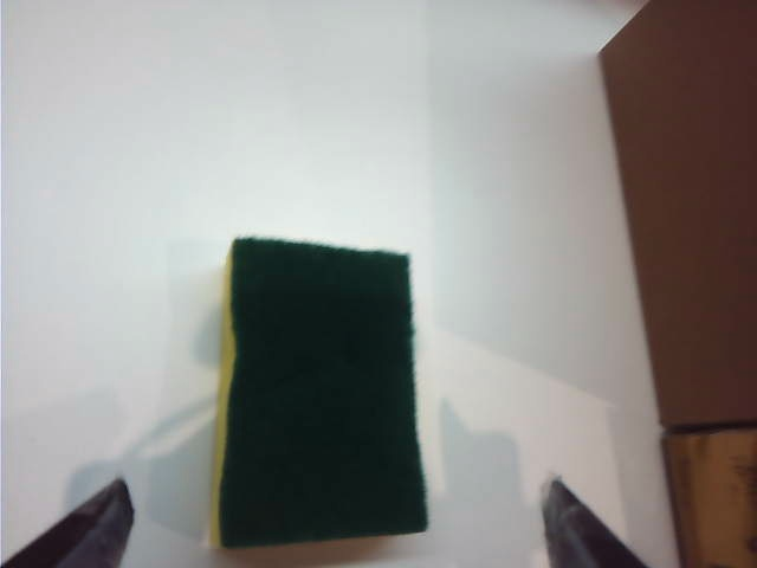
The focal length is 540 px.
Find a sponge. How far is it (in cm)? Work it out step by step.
Position in the image: (322, 398)
Opposite edges: (319, 245), (319, 541)
Size in the image = 541 − 245 = 296 px
Actual size ≈ 10.1 cm
Depth = focal length × actual size / size in the image = 540 × 10.1 / 296 = 18.4 cm
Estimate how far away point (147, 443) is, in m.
0.186
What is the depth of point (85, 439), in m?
0.179
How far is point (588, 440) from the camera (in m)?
0.256
